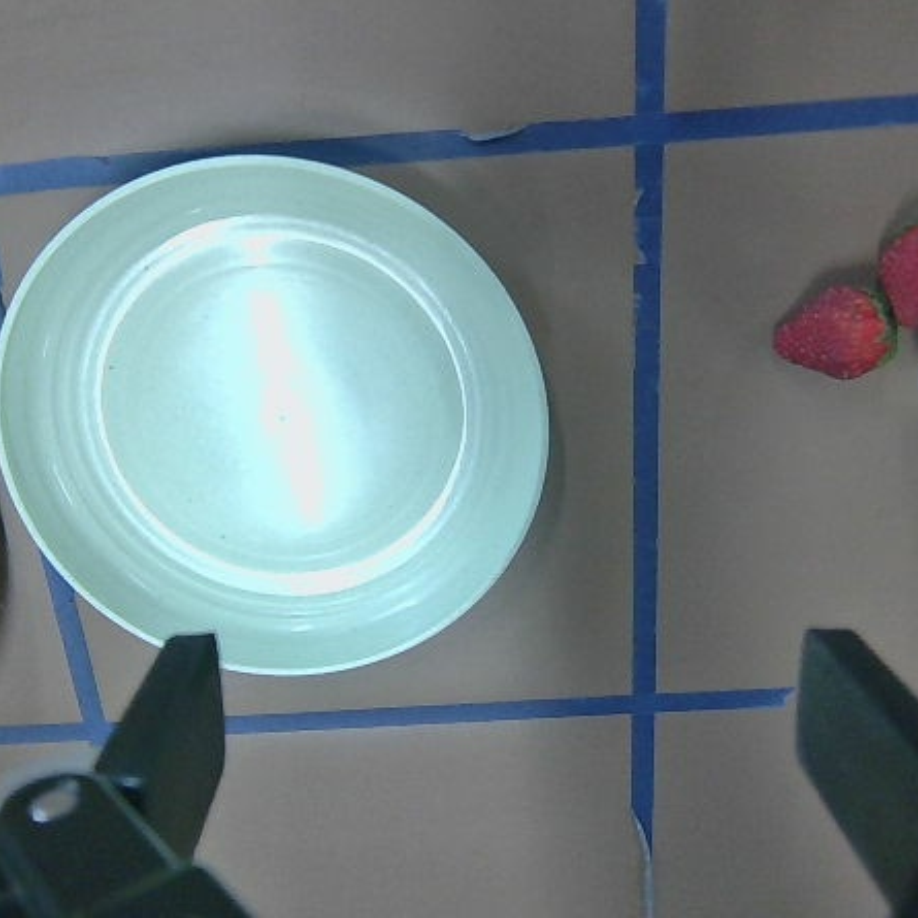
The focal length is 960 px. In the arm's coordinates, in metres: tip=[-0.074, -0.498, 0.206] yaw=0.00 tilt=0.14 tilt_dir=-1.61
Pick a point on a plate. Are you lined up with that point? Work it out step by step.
Plate: pixel (269, 397)
Going straight down, the gripper lands at: (484, 347)
Offset right in the picture ~ -0.079 m
Offset up in the picture ~ -0.020 m
Picture right, in the arm's axes = (cos(yaw), sin(yaw)) = (cos(0.00), sin(0.00)) = (1.000, 0.000)
Picture up, in the arm's axes = (-sin(yaw), cos(yaw)) = (0.000, 1.000)
Move = offset right * picture right + offset up * picture up = -0.079 * (1.000, 0.000) + (-0.020) * (0.000, 1.000) = (-0.079, -0.020) m
New position = tip + move = (-0.074, -0.498) + (-0.079, -0.020) = (-0.153, -0.518) m
Distance to move = sqrt((-0.079)**2 + (-0.020)**2) = 0.081 m
Lined up (within 0.02 m)? 0.081 >= 0.02, so no
